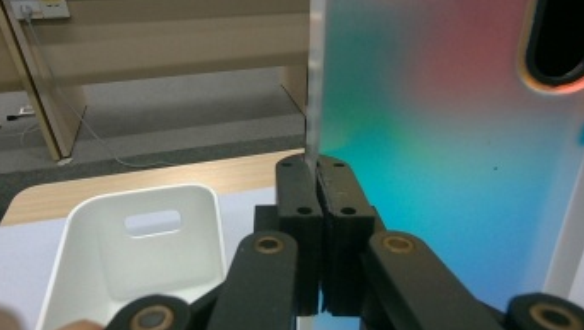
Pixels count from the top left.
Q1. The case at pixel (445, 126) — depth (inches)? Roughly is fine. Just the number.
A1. 5

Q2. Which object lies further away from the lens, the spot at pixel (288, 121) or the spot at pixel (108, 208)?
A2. spot at pixel (288, 121)

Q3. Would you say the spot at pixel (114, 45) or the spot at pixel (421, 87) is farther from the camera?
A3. spot at pixel (114, 45)

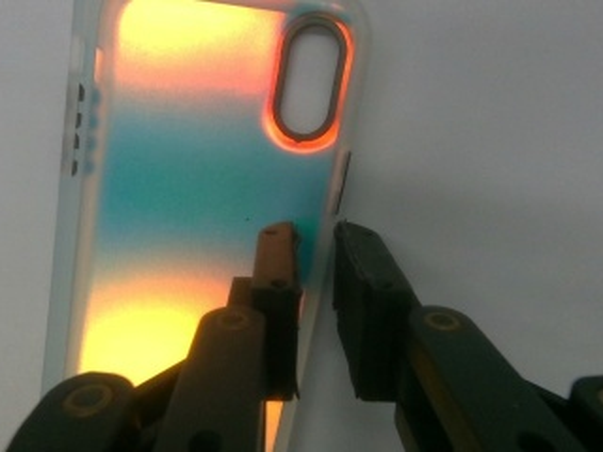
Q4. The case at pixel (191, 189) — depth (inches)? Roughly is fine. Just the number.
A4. 5

